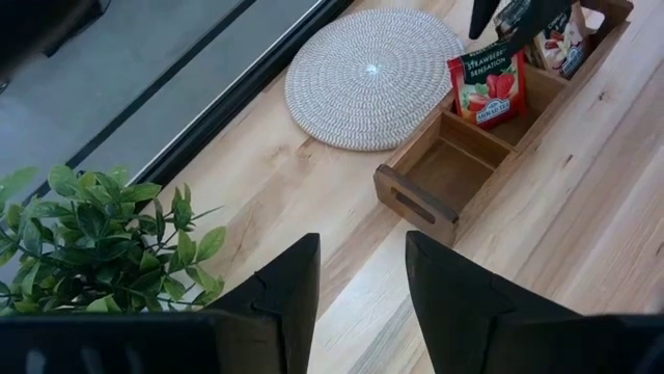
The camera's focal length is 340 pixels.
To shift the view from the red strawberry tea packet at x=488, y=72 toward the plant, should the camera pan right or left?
left
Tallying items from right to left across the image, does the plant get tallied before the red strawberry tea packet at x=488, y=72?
no
